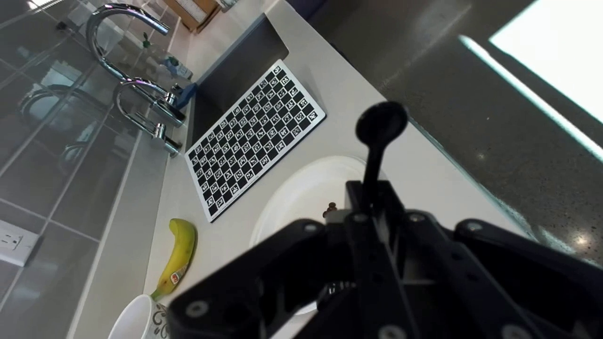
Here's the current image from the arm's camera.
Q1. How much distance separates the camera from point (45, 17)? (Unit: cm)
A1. 108.3 centimeters

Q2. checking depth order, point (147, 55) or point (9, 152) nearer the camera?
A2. point (9, 152)

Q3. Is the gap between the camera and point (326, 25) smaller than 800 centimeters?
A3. yes

